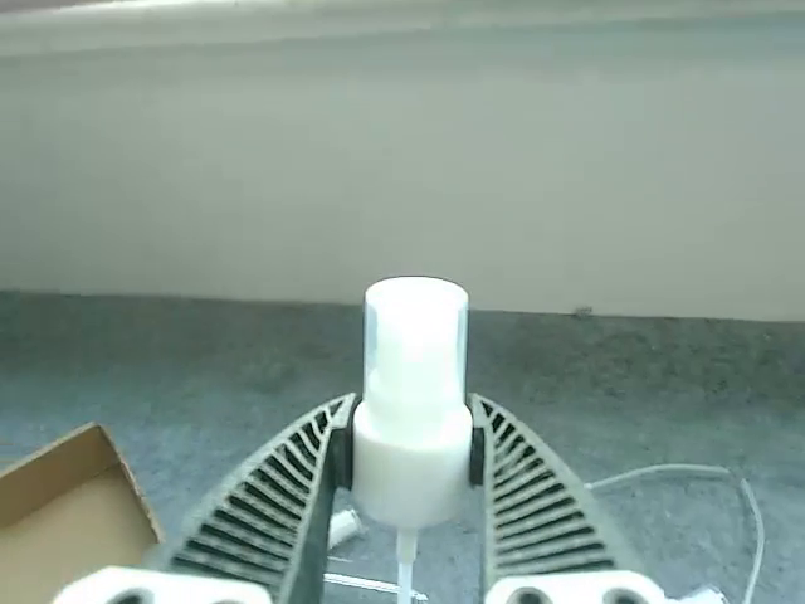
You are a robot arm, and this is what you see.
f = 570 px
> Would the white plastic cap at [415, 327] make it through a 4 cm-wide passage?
yes
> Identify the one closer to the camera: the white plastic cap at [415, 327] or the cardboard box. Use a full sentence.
From the camera's viewpoint, the closer of the white plastic cap at [415, 327] and the cardboard box is the white plastic cap.
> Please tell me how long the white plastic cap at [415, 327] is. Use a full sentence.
In the real world, the longest dimension of the white plastic cap at [415, 327] is about 3.0 cm.
